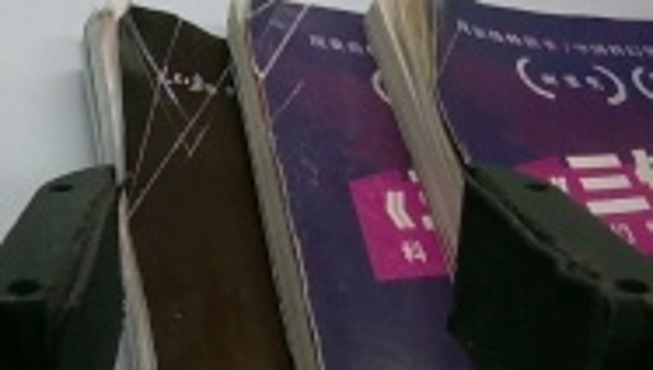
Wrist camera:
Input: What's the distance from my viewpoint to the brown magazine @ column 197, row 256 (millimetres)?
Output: 149
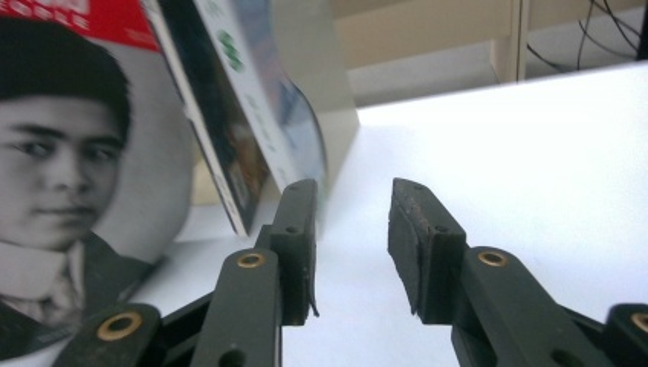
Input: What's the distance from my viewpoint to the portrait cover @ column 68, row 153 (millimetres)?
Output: 198
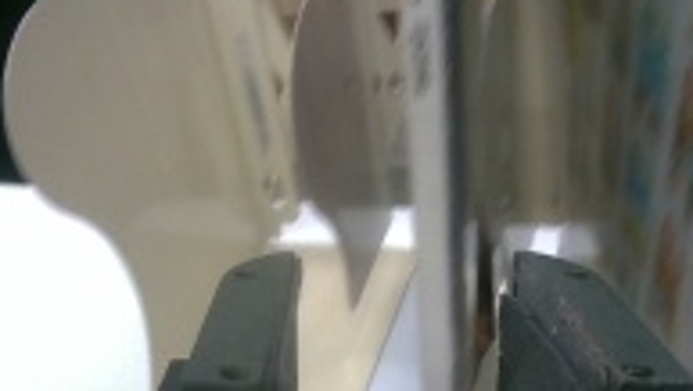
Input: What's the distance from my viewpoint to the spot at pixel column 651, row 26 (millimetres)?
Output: 185
